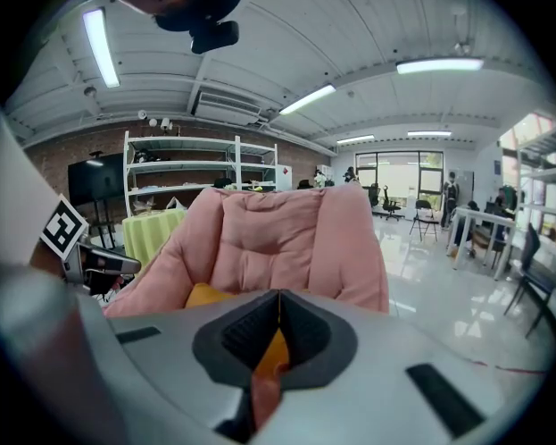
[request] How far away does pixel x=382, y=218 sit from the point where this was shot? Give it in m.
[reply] Around 3.91 m.
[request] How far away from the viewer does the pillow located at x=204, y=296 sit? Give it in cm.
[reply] Around 35 cm.
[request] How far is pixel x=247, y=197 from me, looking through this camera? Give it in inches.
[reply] Around 19 in.
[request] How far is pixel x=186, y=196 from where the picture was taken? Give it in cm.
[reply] Around 244 cm.
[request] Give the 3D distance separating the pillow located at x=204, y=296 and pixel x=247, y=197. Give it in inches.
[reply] Around 14 in.
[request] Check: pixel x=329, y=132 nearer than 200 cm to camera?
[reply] No.
